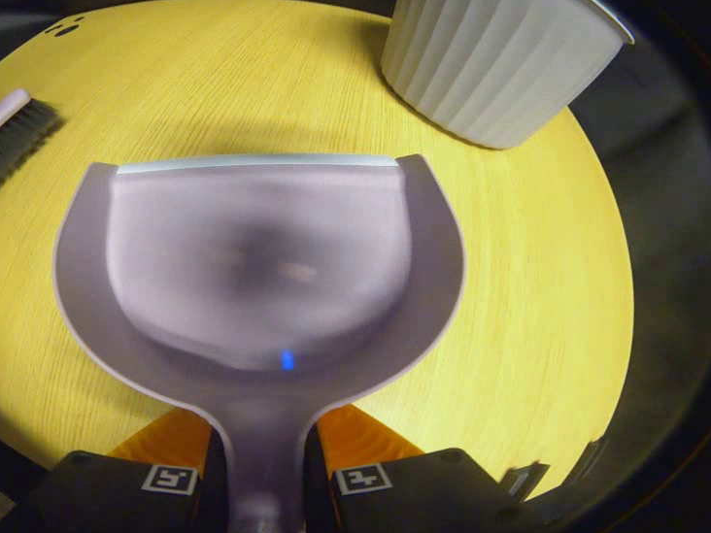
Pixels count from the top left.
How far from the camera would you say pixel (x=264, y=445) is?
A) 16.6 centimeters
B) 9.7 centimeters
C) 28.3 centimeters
B
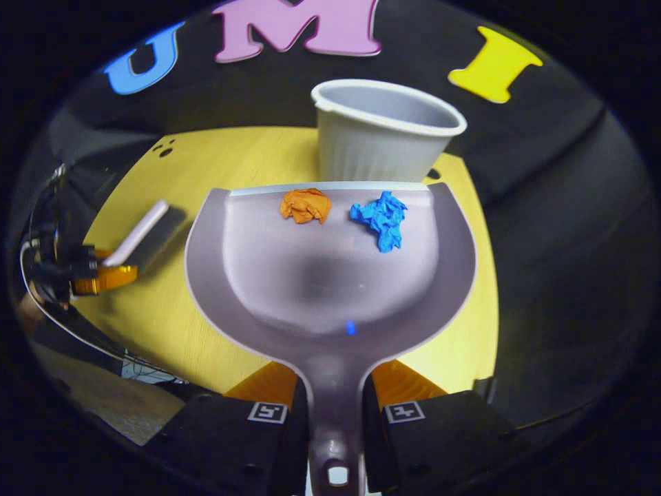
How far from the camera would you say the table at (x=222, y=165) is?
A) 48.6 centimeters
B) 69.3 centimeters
A
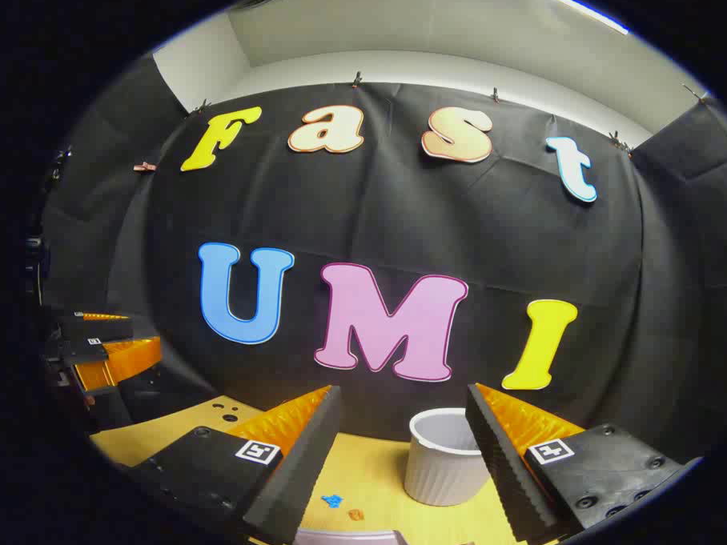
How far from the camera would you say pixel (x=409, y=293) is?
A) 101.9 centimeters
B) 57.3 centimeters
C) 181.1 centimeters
B
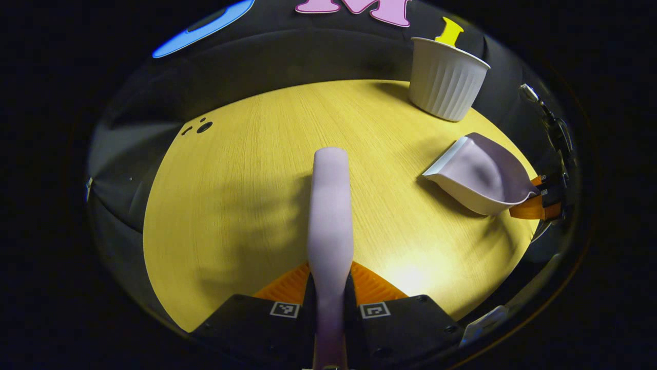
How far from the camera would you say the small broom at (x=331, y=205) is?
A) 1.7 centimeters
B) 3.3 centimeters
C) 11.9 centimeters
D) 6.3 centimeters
C
